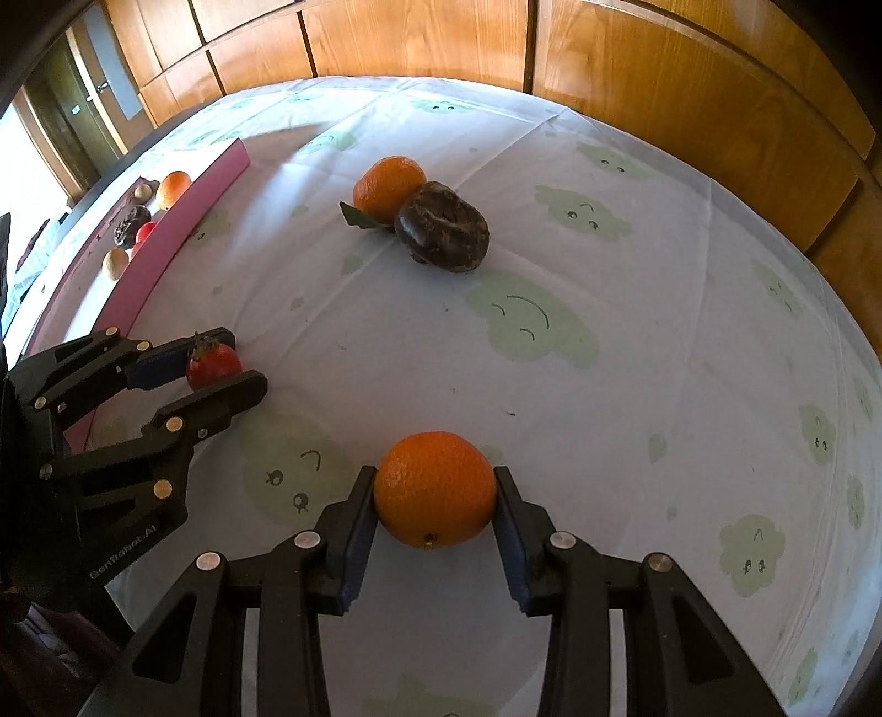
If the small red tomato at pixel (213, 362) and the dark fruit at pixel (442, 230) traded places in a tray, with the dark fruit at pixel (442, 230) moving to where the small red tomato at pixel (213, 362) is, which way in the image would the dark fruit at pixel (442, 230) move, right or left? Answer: left
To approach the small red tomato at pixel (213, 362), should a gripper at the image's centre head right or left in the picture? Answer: left
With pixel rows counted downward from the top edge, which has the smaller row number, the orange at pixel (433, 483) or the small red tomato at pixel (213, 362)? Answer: the small red tomato
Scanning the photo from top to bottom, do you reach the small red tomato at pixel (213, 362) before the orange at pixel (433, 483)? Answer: yes
